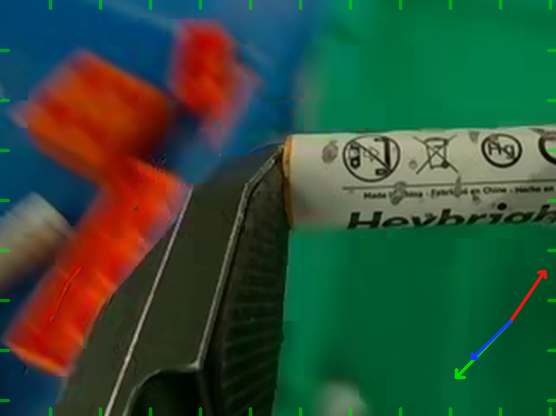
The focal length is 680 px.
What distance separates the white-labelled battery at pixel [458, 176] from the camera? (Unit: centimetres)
8.9
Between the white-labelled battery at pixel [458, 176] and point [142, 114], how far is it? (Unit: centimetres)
13.4
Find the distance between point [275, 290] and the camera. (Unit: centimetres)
8.7
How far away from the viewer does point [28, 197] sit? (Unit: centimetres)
20.8
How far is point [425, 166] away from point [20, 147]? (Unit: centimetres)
16.1
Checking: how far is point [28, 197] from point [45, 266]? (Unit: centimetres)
2.2
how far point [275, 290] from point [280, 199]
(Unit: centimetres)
1.2
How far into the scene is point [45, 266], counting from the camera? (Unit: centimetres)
20.0
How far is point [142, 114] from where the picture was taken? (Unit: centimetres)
20.4
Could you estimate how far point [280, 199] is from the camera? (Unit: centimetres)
9.2
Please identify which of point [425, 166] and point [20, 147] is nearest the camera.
point [425, 166]
